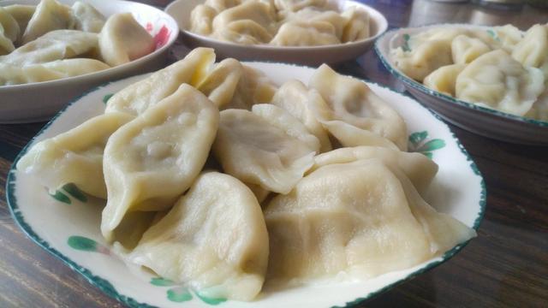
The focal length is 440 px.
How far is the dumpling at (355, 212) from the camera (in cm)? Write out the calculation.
Endpoints: (269, 242), (472, 230)
Real size ≈ 9.9 cm
Size in the image = √((472 - 269)² + (242 - 230)²) = 203 px
Distance = focal length · real size / size in the image = 440 · 9.9 / 203 = 21.5 cm
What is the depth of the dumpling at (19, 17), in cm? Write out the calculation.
Endpoints: (3, 7), (35, 7)
Real size ≈ 3.4 cm
Size in the image = 35 - 3 = 32 px
Distance = focal length · real size / size in the image = 440 · 3.4 / 32 = 46.8 cm
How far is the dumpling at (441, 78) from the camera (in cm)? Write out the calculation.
Endpoints: (461, 64), (449, 95)
Real size ≈ 3.1 cm
Size in the image = √((461 - 449)² + (95 - 64)²) = 33 px
Distance = focal length · real size / size in the image = 440 · 3.1 / 33 = 41.3 cm
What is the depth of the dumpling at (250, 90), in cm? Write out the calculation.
Endpoints: (243, 64), (225, 109)
Real size ≈ 3.6 cm
Size in the image = √((243 - 225)² + (109 - 64)²) = 48 px
Distance = focal length · real size / size in the image = 440 · 3.6 / 48 = 33.0 cm
